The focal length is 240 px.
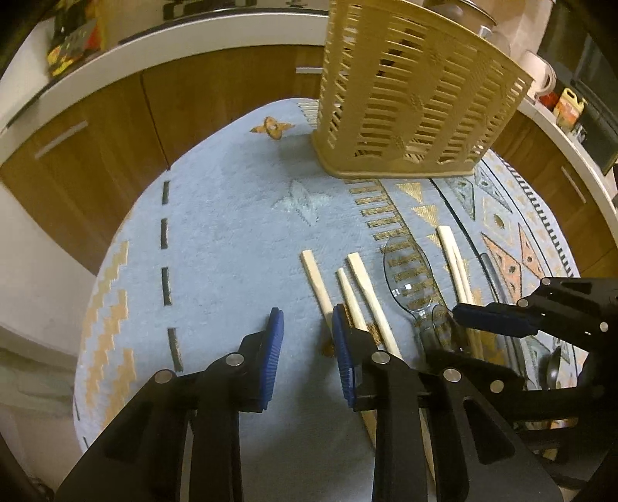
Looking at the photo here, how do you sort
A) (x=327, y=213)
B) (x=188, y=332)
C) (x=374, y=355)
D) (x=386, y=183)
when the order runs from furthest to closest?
(x=386, y=183), (x=327, y=213), (x=188, y=332), (x=374, y=355)

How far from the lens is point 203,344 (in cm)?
11.9

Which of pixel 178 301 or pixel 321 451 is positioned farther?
pixel 178 301

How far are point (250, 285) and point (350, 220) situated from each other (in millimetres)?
82

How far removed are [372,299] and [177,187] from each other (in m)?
0.17

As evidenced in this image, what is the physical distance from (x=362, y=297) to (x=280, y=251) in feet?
0.19

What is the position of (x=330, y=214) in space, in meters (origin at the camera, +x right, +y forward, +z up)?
(0.015, 0.166, 0.029)

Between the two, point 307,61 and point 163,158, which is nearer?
point 307,61

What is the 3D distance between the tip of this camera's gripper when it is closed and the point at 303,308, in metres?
0.007

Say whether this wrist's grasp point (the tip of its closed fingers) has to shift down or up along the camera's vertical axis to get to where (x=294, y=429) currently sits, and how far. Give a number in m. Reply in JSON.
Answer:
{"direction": "down", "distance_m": 0.059}

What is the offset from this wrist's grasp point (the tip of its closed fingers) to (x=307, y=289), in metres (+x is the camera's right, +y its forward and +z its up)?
(-0.001, 0.010, 0.015)

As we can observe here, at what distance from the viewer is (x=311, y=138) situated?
0.20 m

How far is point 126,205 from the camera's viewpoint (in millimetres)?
377

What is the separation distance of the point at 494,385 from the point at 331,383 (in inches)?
3.39

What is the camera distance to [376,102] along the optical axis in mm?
123

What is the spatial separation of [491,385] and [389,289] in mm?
88

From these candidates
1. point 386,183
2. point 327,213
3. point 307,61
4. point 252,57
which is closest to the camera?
point 327,213

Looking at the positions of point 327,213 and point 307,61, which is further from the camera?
point 307,61

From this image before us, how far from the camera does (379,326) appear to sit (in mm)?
132

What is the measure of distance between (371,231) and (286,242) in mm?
60

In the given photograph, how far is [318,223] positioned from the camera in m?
0.16

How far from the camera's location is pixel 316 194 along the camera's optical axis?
0.569 ft

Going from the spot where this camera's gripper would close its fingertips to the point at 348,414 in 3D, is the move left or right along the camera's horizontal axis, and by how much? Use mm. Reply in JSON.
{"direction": "right", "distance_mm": 22}

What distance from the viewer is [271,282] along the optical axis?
140 mm

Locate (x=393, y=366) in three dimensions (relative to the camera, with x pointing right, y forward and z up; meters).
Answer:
(0.028, 0.071, -0.037)

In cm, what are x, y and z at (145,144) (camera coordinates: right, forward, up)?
(-27.0, 29.2, 18.4)

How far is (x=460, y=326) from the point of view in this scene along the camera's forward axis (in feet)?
0.45
